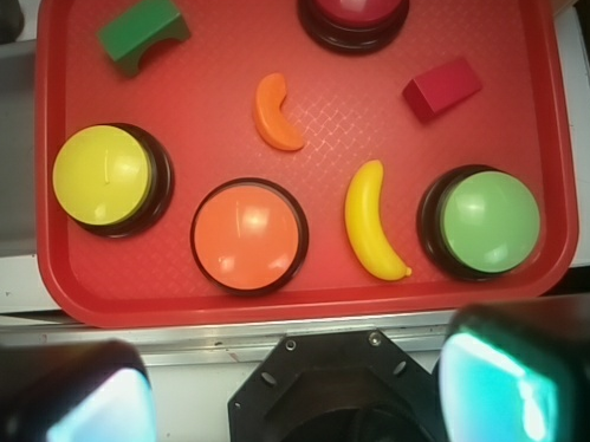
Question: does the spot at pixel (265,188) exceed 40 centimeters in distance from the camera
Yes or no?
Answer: No.

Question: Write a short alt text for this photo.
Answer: Colourful push buttons, toy blocks and toy food lie on a red tray, seen from above by a robot's gripper camera.

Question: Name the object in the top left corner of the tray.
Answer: It is a green toy block with an arch cut out of it.

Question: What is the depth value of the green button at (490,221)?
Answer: Roughly 26.9 centimeters.

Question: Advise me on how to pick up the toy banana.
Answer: Grip it gently across the middle of its curved body, with the fingers on either side.

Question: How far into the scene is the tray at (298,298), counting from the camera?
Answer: About 28.8 centimeters from the camera.

